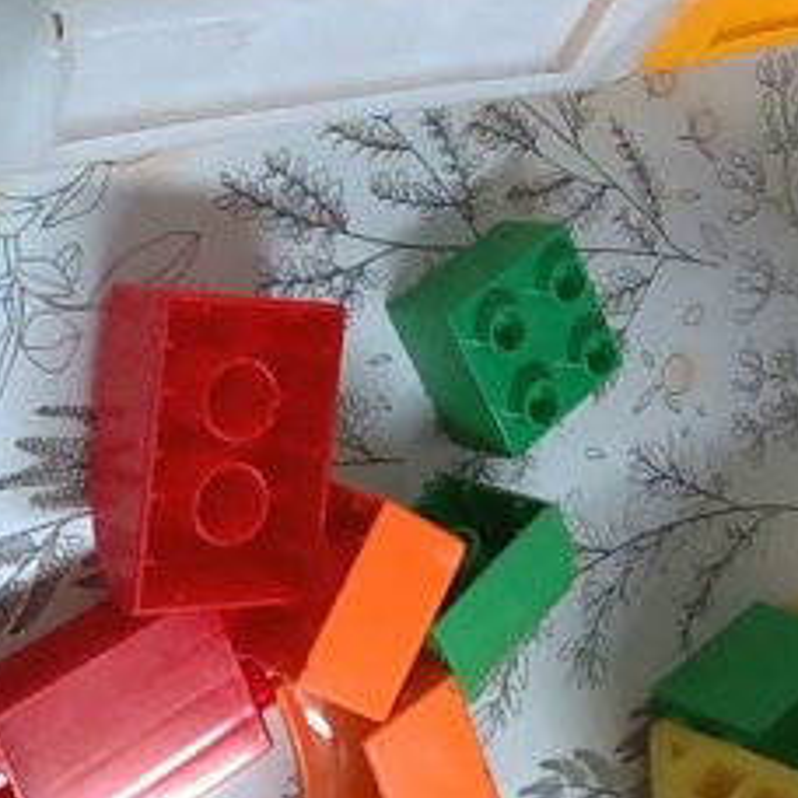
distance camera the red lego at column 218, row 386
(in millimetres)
Around 207 mm.
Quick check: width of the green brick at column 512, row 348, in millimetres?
Around 35 mm.
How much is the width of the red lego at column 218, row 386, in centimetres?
Around 3.5 cm.
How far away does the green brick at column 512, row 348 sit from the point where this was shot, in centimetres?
Around 24.1 cm.
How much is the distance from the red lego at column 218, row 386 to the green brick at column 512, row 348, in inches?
Around 2.2 in.
